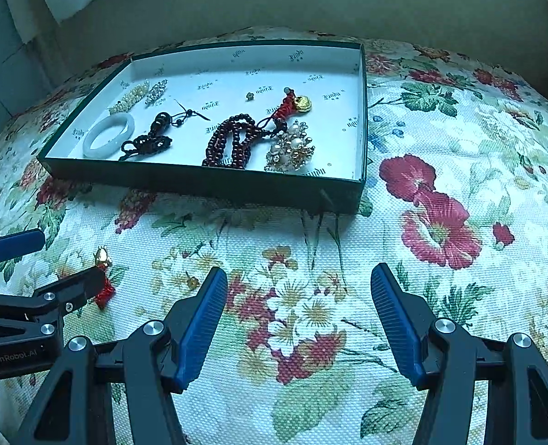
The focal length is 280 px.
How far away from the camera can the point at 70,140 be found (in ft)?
0.872

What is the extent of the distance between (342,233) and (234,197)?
0.078 metres

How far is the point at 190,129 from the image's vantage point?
0.254 m

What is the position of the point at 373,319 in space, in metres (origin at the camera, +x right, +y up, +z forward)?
(0.055, -0.056, 0.146)

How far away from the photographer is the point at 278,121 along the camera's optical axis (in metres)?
0.214

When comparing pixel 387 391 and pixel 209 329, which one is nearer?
pixel 209 329

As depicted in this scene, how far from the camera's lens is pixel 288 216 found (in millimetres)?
190

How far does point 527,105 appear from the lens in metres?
0.241

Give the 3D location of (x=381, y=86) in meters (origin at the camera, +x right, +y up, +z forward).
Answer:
(0.115, 0.149, 0.267)

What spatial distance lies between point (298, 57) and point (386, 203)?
0.214m

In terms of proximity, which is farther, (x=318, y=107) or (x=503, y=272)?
(x=318, y=107)

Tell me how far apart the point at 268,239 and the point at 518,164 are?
24.1 centimetres

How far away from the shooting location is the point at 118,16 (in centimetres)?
44.3

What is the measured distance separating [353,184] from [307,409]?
0.420 ft

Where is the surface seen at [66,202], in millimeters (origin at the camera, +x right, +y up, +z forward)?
(-211, 15, 228)

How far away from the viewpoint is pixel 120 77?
1.054ft

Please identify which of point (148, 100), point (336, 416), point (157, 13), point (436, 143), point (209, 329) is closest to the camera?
point (209, 329)

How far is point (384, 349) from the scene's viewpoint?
0.136m

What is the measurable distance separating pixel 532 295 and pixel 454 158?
13.2cm

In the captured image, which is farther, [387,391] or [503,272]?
[503,272]

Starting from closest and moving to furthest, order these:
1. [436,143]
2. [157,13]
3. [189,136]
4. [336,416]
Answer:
1. [336,416]
2. [436,143]
3. [189,136]
4. [157,13]

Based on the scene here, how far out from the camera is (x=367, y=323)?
145 mm

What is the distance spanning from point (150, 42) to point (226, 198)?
21.01 inches
